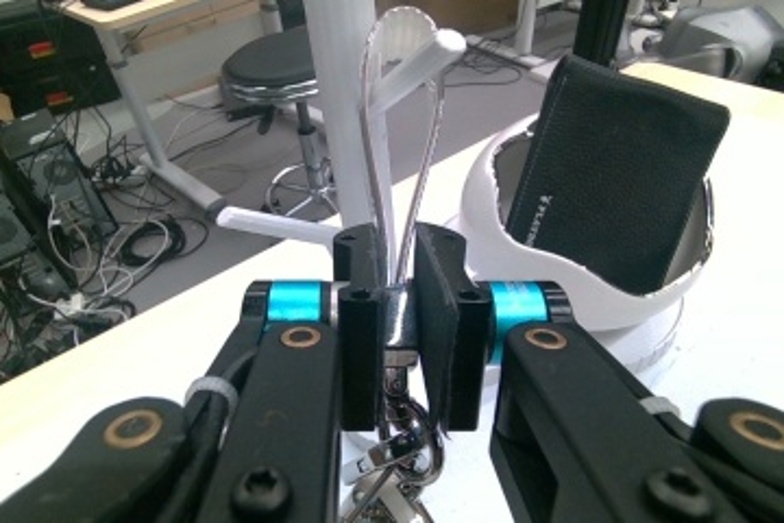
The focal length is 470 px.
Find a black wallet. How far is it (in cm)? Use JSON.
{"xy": [626, 136], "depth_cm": 23.9}
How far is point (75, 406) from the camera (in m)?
0.304
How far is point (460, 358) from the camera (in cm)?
8.0
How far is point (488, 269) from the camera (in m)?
0.259
